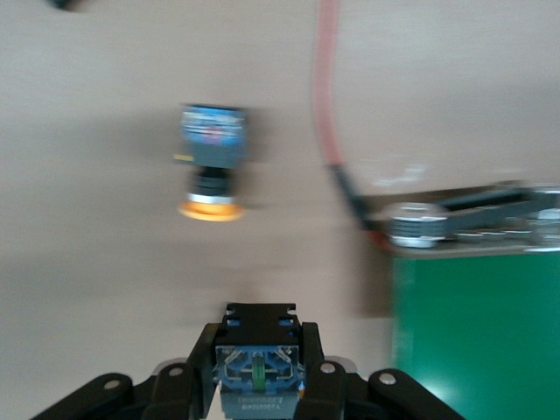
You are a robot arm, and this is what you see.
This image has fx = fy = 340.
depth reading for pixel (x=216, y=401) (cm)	35
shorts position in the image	No shorts in this image
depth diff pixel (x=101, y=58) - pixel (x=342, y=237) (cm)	-5
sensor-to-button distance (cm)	13
